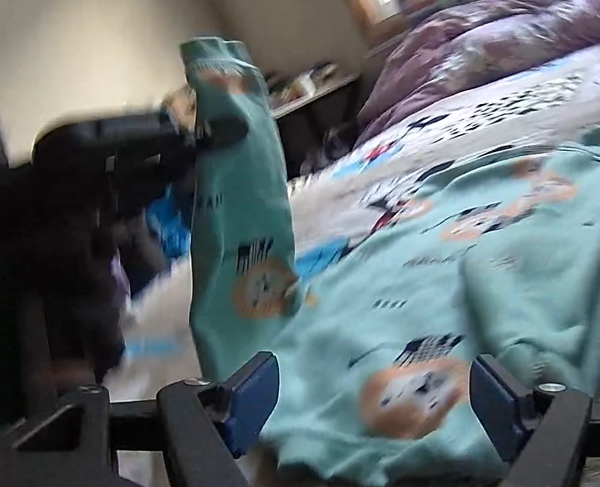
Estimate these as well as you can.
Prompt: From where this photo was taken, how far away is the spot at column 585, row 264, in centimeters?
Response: From the lens, the spot at column 585, row 264 is about 22.3 centimeters away.

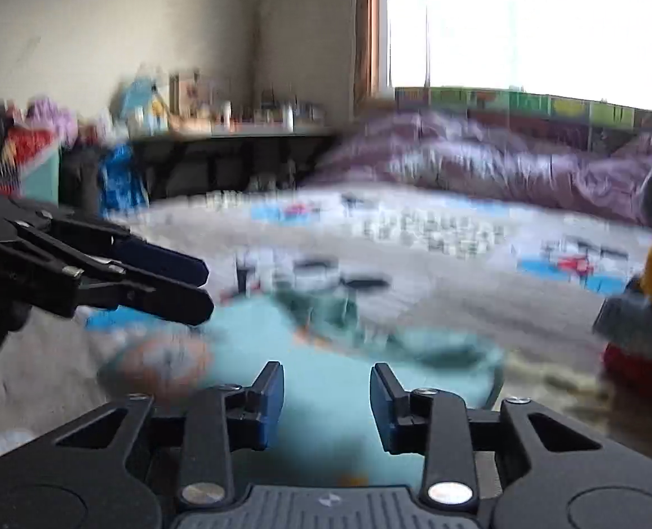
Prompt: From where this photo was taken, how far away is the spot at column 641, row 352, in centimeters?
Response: From the lens, the spot at column 641, row 352 is about 25.6 centimeters away.

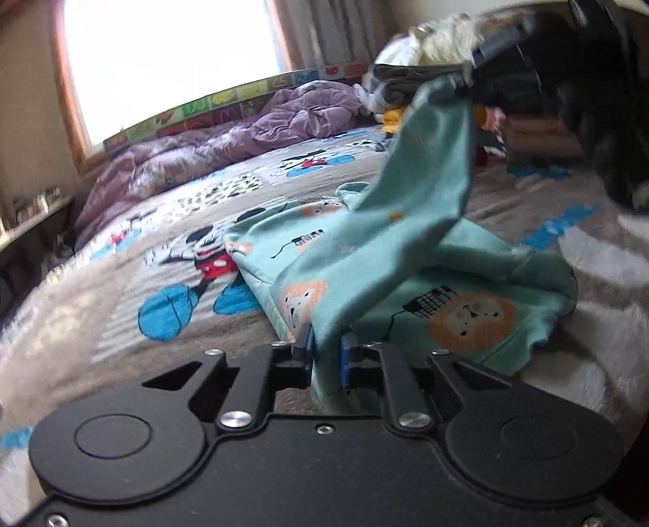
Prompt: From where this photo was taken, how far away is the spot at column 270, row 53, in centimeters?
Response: From the lens, the spot at column 270, row 53 is about 156.8 centimeters away.

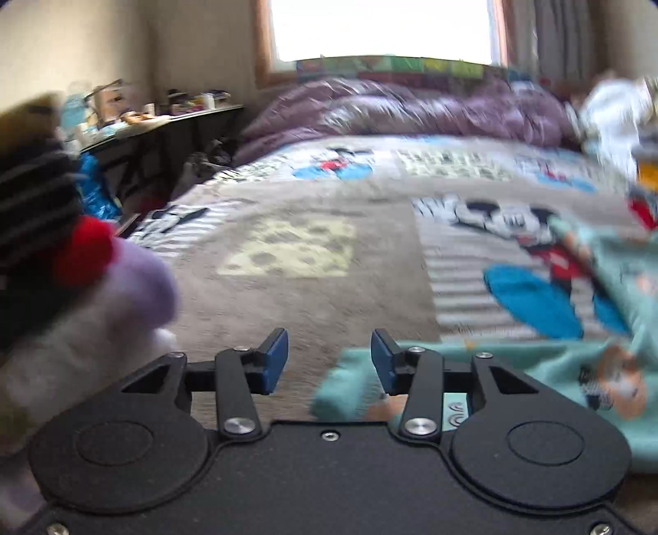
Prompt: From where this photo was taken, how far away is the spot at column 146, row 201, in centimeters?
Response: From the lens, the spot at column 146, row 201 is about 153.2 centimeters away.

